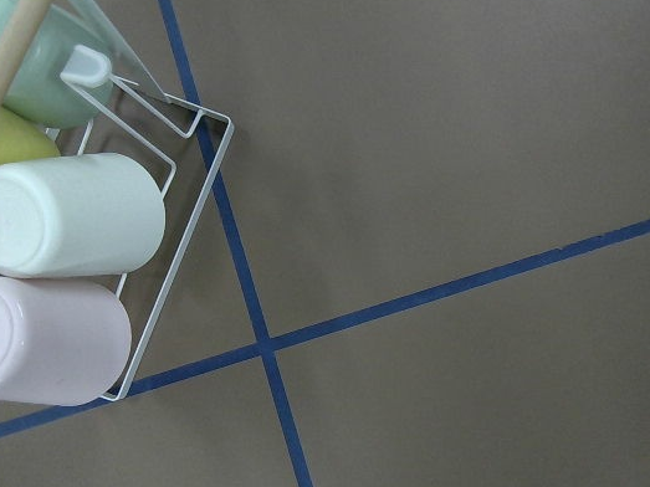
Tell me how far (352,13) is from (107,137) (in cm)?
22.0

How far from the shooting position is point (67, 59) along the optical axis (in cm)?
33.6

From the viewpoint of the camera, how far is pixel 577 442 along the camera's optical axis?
16.16 inches

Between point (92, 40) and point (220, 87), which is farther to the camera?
point (220, 87)

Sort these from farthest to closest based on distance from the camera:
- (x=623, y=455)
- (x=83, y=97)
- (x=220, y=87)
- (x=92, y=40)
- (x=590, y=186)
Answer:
1. (x=220, y=87)
2. (x=590, y=186)
3. (x=623, y=455)
4. (x=92, y=40)
5. (x=83, y=97)

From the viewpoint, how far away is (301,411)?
1.394 ft

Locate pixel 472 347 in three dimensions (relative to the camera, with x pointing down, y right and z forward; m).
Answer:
(0.077, 0.110, 0.426)

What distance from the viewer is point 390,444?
0.42 metres

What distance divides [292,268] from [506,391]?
18.4cm

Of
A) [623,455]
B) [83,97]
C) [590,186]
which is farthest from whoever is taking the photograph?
[590,186]

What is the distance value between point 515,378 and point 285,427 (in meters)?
0.17

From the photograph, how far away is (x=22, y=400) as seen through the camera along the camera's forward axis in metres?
0.31

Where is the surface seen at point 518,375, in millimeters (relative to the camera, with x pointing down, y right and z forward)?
(98, 143, 420)

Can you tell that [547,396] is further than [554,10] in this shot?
No

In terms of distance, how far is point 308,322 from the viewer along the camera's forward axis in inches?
17.13

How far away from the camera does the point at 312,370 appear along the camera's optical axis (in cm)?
42.9

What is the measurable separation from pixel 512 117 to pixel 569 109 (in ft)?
0.15

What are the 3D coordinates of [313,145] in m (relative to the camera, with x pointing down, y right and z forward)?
(-0.076, -0.009, 0.457)

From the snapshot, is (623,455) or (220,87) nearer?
(623,455)

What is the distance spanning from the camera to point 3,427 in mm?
434

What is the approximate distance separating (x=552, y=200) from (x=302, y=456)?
27.0 centimetres

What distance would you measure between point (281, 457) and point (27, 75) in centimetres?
29.7

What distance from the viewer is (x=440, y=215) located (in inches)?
17.44
